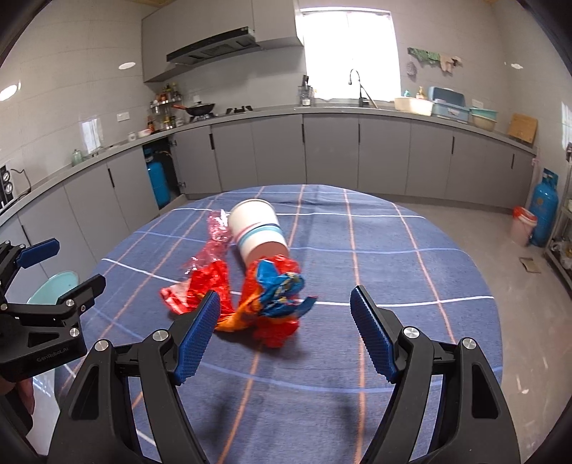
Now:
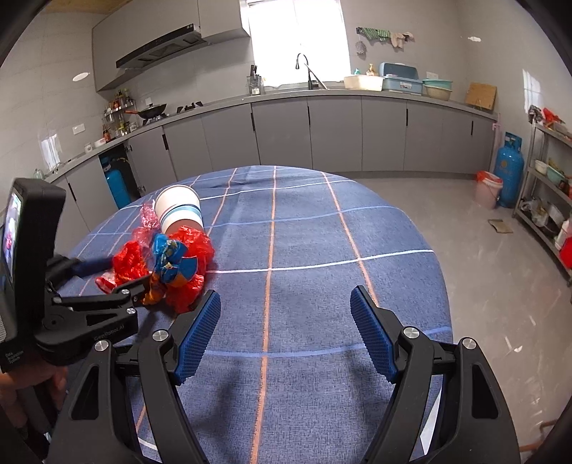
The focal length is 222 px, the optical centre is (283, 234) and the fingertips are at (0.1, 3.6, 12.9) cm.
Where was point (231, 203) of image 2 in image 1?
[305, 225]
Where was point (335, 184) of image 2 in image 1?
[408, 219]
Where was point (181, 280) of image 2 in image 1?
[291, 316]
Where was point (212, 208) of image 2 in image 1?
[284, 227]
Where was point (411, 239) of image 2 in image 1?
[478, 284]
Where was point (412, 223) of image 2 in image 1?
[477, 268]
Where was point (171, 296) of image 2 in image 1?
[264, 329]
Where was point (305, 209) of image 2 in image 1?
[382, 242]
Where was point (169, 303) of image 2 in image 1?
[257, 337]
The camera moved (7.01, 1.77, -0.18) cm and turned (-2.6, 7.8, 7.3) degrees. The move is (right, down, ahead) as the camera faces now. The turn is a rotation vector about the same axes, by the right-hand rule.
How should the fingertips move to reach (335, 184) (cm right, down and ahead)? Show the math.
In image 1: (408, 219)
Lens distortion: too large to triangulate
Depth by eye ~ 35.0 cm
Right of the camera ~ 8.6 cm
Down from the camera ~ -8.1 cm
Offset = (right, down, depth) - fingertips = (8.6, -8.1, 35.0) - (0.1, 3.6, 12.9) = (8.5, -11.7, 22.1) cm
Between the fingers? no
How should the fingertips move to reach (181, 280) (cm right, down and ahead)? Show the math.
In image 1: (291, 316)
Lens distortion: too large to triangulate
Depth by eye ~ 16.2 cm
Right of the camera ~ -8.2 cm
Down from the camera ~ 3.7 cm
Offset = (right, down, depth) - fingertips = (-8.2, 3.7, 16.2) - (0.1, 3.6, 12.9) = (-8.3, 0.1, 3.3) cm
Between the fingers? no
